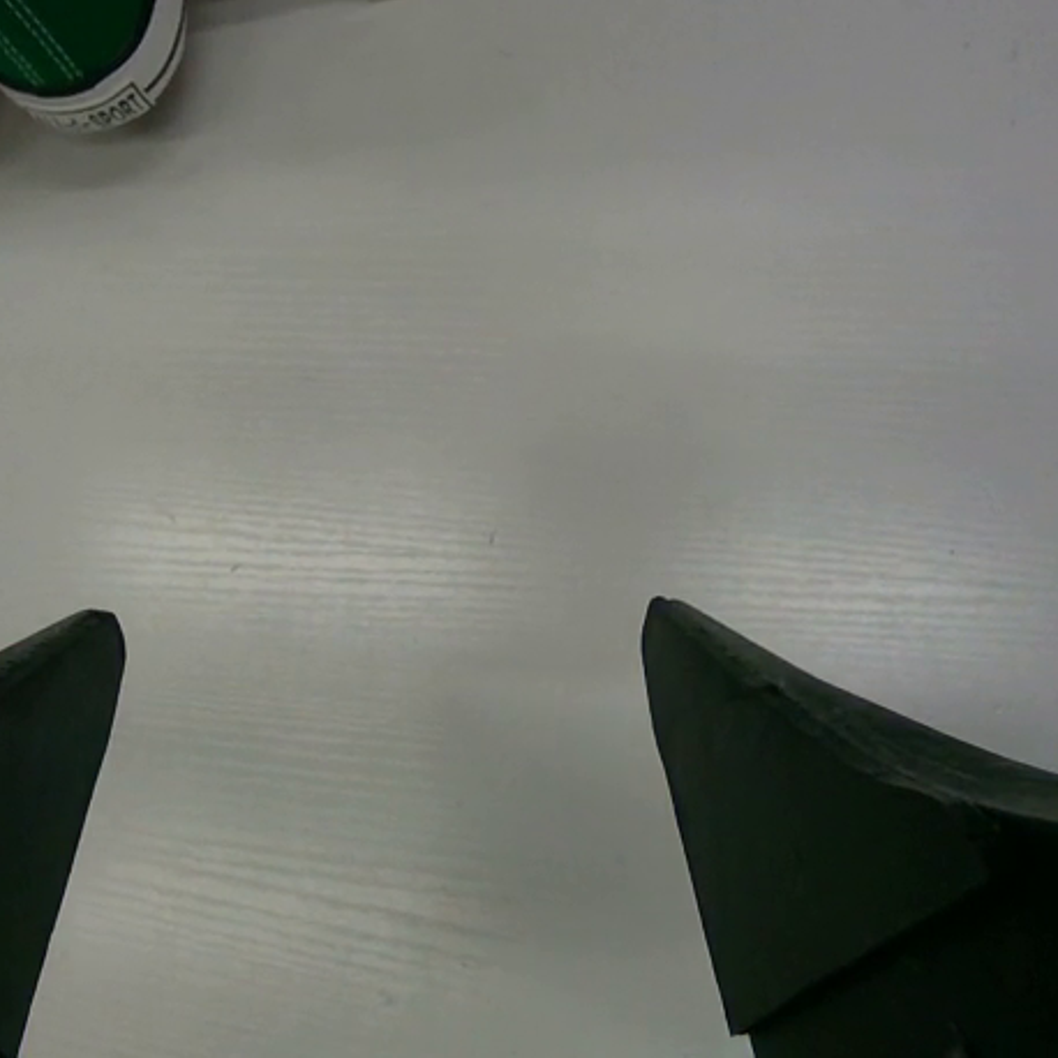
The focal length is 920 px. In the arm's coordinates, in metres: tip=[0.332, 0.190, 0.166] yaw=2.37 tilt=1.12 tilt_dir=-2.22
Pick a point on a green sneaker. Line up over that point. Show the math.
Green sneaker: at (79, 35)
Where the gripper would land: (504, 673)
Gap right in the image ≈ -0.107 m
Gap up in the image ≈ 0.183 m
Image right, in the arm's axes = (cos(yaw), sin(yaw)) = (cos(2.37), sin(2.37)) = (-0.717, 0.697)
Image up, in the arm's axes = (-sin(yaw), cos(yaw)) = (-0.697, -0.717)
Move = gap right × image right + gap up × image up = -0.107 × (-0.717, 0.697) + 0.183 × (-0.697, -0.717) = (-0.051, -0.206) m
Target = tip + move = (0.332, 0.190) + (-0.051, -0.206) = (0.281, -0.016) m
Distance to move = √((-0.051)² + (-0.206)²) = 0.212 m
Lined up already (within 0.02 m)? 0.212 ≥ 0.02, so no
